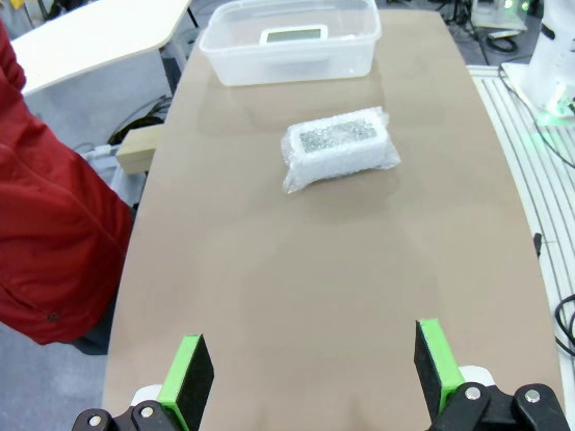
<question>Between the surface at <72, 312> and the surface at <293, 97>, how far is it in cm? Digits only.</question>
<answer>58.5</answer>
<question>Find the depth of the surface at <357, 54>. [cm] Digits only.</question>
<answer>61.9</answer>
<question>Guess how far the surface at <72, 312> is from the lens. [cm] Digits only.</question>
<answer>63.0</answer>
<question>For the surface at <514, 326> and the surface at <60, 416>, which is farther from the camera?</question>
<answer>surface at <60, 416></answer>
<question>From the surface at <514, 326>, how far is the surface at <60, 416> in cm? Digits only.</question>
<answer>172.9</answer>
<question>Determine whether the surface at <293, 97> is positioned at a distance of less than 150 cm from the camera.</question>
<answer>yes</answer>
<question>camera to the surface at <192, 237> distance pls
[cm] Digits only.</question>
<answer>54.3</answer>
